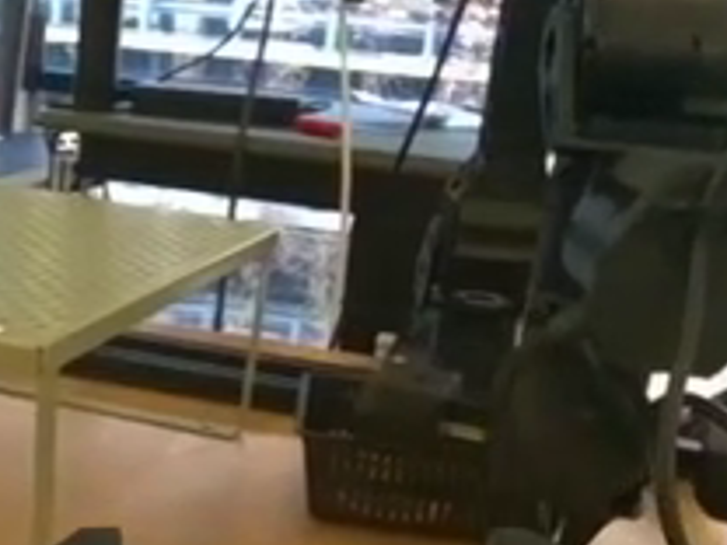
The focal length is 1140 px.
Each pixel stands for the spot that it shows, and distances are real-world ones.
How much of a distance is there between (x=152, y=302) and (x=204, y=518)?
15.2cm

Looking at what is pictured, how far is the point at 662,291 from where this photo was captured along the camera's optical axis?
0.417 m

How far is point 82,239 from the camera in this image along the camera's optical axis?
575 millimetres

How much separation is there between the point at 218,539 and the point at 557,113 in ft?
0.869

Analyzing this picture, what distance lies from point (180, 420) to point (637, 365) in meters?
0.381

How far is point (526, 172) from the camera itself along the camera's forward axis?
711mm

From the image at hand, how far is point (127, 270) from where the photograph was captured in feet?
1.729

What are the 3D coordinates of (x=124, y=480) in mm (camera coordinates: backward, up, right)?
(-620, -117, -136)

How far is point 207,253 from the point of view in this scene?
1.924 ft

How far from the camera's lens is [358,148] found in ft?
3.591

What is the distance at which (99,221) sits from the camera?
0.633 m

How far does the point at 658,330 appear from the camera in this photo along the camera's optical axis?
419mm

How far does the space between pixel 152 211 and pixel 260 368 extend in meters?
0.178

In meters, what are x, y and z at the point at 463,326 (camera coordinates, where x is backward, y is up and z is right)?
(-0.729, -0.036, 0.059)

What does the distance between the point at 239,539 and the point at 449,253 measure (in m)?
0.237

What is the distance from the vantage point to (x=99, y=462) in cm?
63.9

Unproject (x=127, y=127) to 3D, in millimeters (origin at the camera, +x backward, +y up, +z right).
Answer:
(-1152, 147, -244)

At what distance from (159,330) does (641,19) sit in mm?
491
